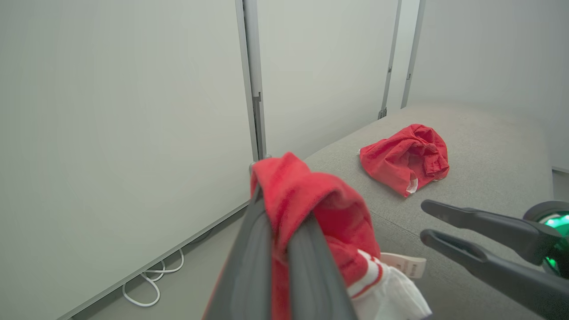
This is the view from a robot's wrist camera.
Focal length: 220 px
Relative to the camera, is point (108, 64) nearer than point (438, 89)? yep
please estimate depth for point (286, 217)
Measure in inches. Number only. 2.9
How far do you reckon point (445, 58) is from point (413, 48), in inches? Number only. 7.5
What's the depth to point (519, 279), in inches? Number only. 3.7
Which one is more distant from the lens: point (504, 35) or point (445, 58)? point (445, 58)
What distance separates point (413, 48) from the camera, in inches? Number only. 49.2
